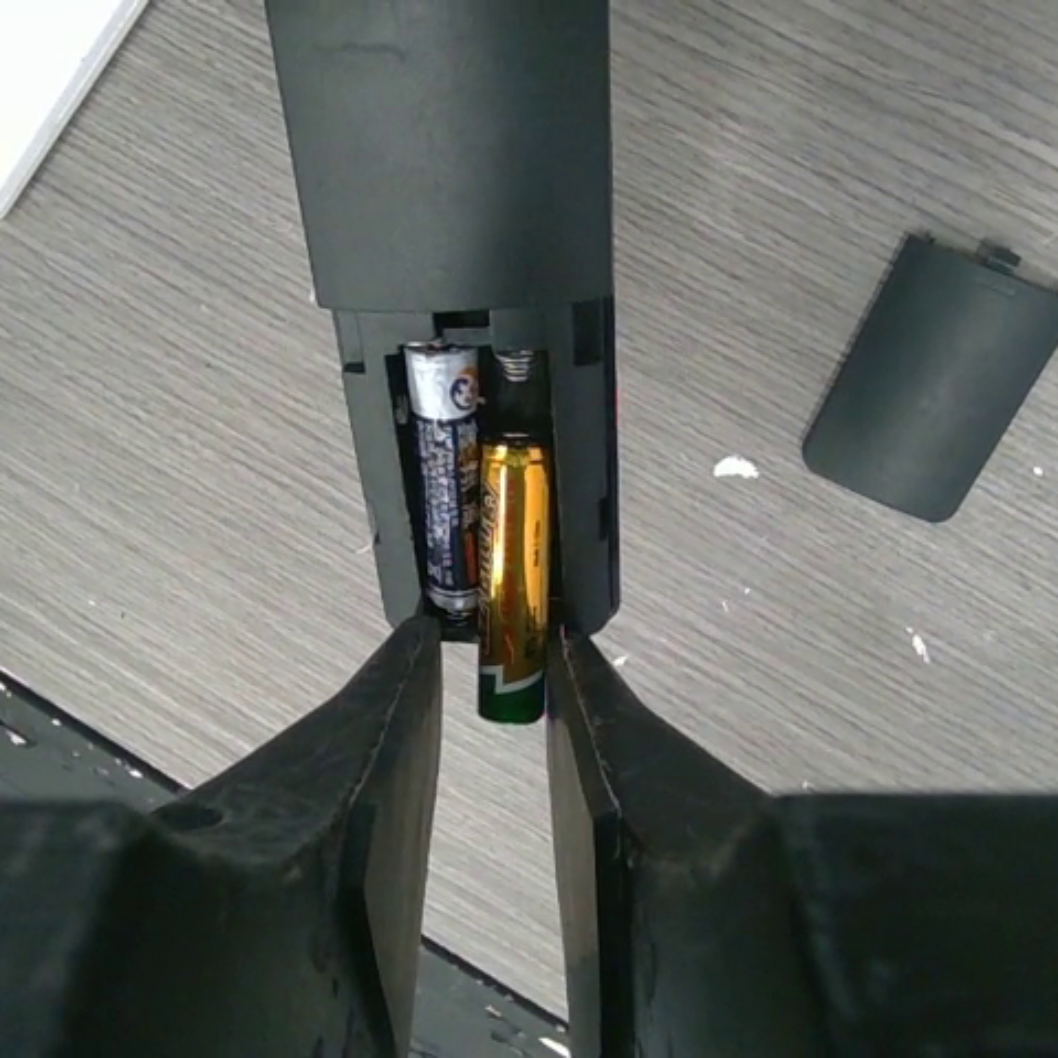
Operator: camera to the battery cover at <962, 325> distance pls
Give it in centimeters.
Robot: 20.5
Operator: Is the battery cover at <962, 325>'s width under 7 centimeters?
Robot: Yes
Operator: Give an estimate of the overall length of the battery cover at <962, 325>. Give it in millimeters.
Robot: 60
